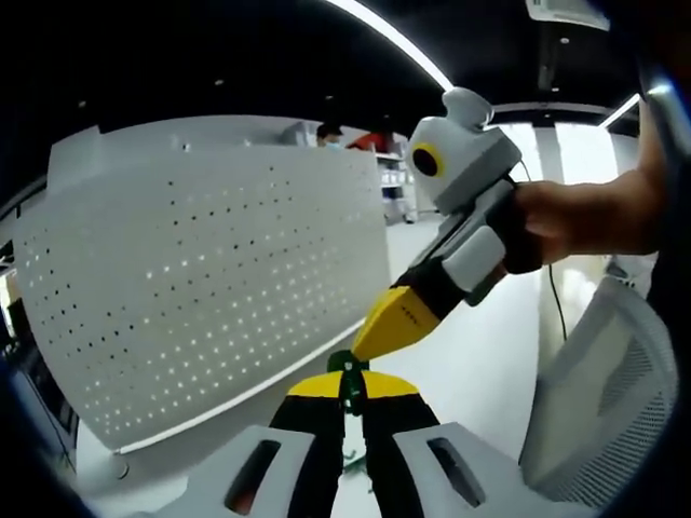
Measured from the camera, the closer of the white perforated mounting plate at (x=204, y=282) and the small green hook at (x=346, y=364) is the small green hook.
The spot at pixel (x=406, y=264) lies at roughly 847 mm from the camera.
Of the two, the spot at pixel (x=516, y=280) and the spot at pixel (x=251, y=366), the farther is the spot at pixel (x=516, y=280).
